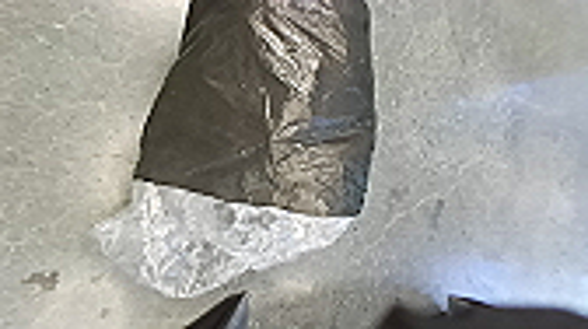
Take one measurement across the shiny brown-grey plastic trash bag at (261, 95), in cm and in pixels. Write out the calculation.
Actual size ≈ 26.0 cm
Opposite edges: (165, 81), (372, 113)
Size in the image = √((372 − 165)² + (113 − 81)²) = 209 px
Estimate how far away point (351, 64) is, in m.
0.387
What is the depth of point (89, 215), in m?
0.458
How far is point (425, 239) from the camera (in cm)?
73.6
